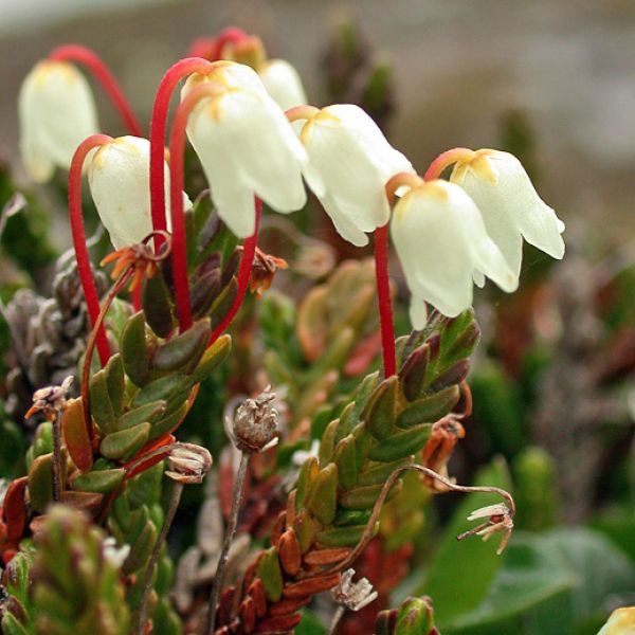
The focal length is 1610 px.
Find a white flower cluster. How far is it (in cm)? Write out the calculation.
Pixel: (307, 153)
Edges: (19, 103), (561, 242)
Size in pixels = √((561 − 19)² + (242 − 103)²) = 560 px
Physical size ≈ 2.3 cm
Depth = focal length × physical size ÷ size in pixels = 1610 × 2.3 ÷ 560 = 6.6 cm
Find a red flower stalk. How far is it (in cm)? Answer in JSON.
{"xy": [82, 238], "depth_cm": 6.8}
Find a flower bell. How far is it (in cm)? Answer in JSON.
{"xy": [245, 146], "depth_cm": 6.3}
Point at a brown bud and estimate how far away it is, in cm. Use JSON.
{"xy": [255, 423], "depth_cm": 7.0}
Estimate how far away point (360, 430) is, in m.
0.068
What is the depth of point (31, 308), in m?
0.084
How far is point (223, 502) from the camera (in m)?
0.084
